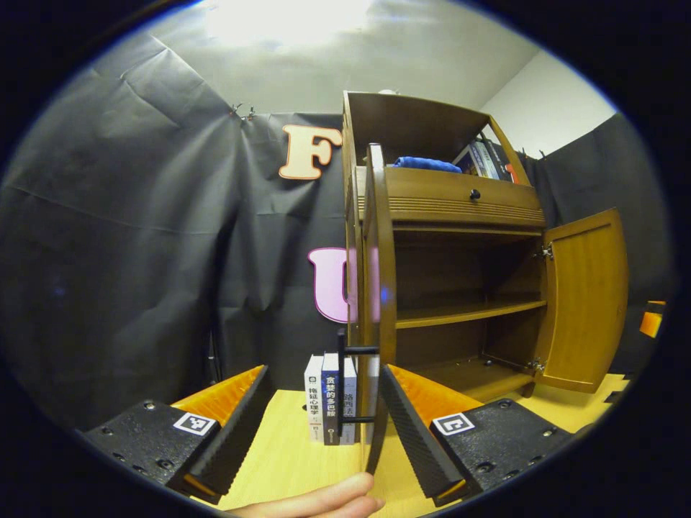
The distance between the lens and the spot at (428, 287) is 75 cm.
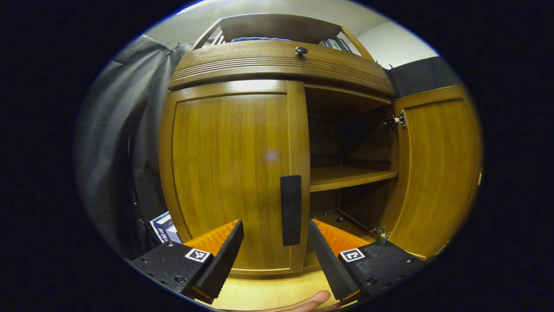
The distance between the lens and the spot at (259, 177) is 21 cm.
